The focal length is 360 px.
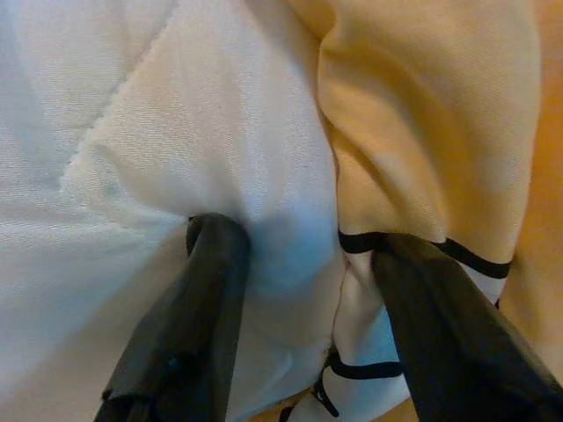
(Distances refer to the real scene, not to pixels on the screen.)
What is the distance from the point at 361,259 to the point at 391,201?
0.060 feet

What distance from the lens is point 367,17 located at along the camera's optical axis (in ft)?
0.217

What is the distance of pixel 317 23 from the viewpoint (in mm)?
76

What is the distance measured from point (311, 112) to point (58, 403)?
11.0cm

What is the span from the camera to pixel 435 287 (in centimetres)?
7.2

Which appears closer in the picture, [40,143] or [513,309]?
[40,143]

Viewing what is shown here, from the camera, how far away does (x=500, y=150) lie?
0.250ft

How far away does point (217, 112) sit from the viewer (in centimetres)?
8.1

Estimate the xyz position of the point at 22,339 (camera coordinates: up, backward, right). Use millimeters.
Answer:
(-35, -99, -73)

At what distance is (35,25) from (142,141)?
0.029m

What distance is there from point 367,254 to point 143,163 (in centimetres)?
6.1

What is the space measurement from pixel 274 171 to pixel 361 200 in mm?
24

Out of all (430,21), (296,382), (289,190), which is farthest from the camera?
(296,382)

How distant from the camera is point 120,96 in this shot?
0.076 meters

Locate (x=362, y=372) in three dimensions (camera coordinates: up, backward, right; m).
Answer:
(-0.049, -0.109, 0.024)

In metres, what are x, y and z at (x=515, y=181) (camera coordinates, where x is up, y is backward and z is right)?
(0.007, -0.080, 0.052)

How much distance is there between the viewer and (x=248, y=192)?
0.087m

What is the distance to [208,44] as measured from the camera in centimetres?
7.7

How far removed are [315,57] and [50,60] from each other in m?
0.056

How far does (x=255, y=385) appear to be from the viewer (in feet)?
0.395

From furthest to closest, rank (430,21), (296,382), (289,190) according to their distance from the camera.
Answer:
(296,382) → (289,190) → (430,21)

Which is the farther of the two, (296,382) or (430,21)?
(296,382)

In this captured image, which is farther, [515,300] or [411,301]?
[515,300]
